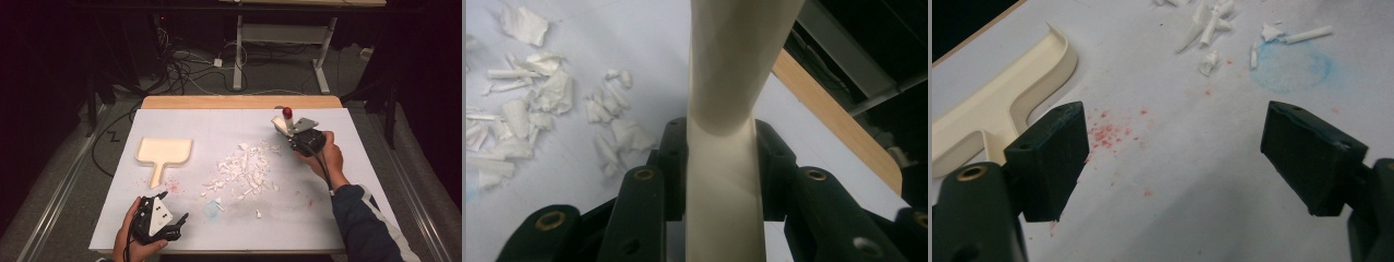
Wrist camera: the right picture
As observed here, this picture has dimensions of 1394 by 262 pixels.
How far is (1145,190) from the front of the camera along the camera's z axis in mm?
135

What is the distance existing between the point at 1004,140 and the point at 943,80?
20.1 centimetres

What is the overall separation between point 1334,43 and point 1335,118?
0.06m

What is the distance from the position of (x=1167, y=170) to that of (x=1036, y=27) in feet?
0.92

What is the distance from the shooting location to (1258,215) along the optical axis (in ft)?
0.36

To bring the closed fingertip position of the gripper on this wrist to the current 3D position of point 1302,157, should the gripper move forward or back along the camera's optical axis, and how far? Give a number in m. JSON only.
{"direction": "back", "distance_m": 0.028}

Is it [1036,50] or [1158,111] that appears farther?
[1036,50]

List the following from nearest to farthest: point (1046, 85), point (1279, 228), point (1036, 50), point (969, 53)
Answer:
point (1279, 228)
point (1046, 85)
point (1036, 50)
point (969, 53)

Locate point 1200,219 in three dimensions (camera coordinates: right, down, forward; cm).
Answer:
(1.9, 4.4, 11.8)

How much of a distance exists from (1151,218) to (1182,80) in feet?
0.32

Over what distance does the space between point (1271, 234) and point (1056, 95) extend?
7.58 inches

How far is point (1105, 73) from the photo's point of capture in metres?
0.20

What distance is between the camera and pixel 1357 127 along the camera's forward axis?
0.384ft

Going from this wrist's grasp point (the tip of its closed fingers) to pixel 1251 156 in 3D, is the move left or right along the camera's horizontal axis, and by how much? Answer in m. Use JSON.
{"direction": "right", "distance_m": 0.043}

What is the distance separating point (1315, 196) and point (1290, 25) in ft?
0.45

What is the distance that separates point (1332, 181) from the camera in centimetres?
6.9

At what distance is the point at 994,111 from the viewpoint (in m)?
0.23

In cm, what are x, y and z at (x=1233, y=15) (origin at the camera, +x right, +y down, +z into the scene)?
(5.7, -9.3, 19.0)

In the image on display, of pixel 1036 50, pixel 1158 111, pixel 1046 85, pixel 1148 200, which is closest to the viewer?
pixel 1148 200

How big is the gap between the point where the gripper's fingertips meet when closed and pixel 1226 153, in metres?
0.04

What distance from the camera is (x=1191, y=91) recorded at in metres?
0.16

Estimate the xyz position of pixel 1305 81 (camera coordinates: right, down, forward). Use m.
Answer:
(0.085, -0.030, 0.139)

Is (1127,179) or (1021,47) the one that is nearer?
(1127,179)

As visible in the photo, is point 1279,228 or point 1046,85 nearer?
point 1279,228

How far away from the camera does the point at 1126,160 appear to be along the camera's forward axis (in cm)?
15.0

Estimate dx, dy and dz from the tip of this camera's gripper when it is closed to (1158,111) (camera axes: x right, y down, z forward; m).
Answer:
(-0.008, -0.009, 0.055)

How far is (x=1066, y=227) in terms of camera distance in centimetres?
13.8
